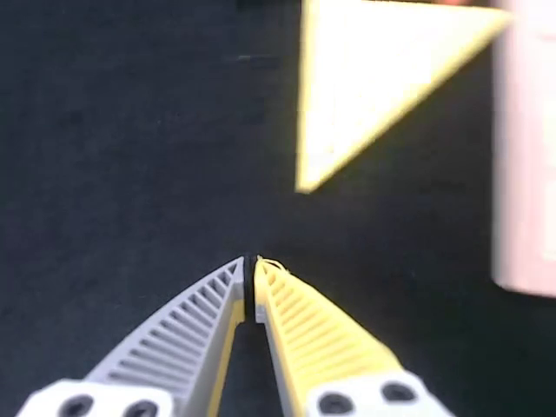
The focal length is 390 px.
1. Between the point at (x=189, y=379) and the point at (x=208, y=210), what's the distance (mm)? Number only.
71
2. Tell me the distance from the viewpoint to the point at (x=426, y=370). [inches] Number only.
5.3
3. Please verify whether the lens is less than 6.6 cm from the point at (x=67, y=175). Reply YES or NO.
NO
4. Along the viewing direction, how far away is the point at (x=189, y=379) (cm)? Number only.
7.9
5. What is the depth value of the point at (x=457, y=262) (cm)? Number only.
13.8
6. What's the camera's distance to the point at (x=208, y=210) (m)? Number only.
0.142
